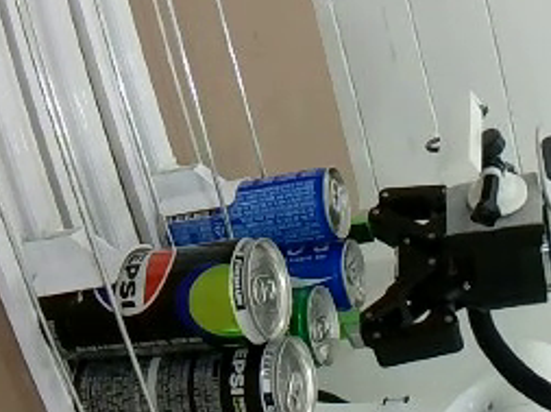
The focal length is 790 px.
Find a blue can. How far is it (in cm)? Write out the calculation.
Pixel: (295, 208)
Edges: (168, 226), (349, 200)
Apparent size = sqrt((349 - 168)**2 + (226 - 200)**2) = 183 px
Actual size ~ 13.3 cm
Depth = focal length * actual size / apparent size = 790 * 13.3 / 183 = 57.4 cm
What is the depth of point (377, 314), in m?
0.524
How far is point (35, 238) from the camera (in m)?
0.423
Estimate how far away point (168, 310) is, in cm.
38.5
